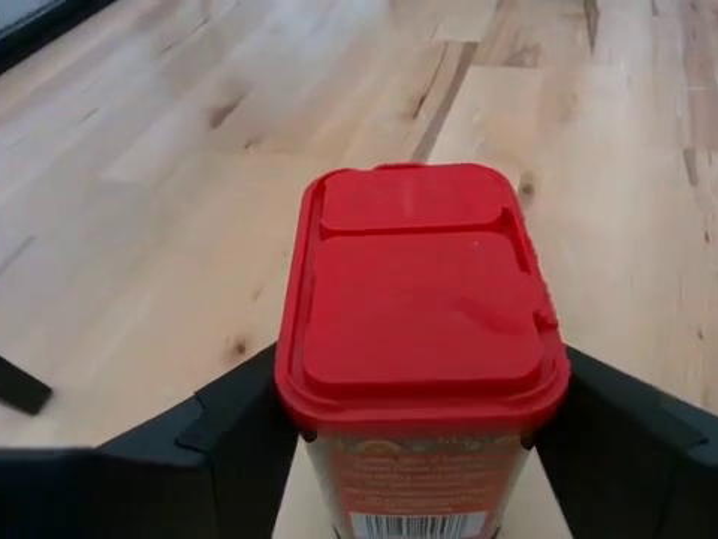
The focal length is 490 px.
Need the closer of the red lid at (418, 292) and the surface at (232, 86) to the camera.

the red lid at (418, 292)

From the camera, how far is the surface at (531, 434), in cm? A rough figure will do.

approx. 8 cm

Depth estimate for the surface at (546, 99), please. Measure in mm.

approx. 266 mm

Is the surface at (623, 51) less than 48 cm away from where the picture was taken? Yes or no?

yes

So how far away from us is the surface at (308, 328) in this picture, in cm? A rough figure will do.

approx. 8 cm

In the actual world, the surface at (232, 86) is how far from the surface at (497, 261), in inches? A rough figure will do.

approx. 11 in

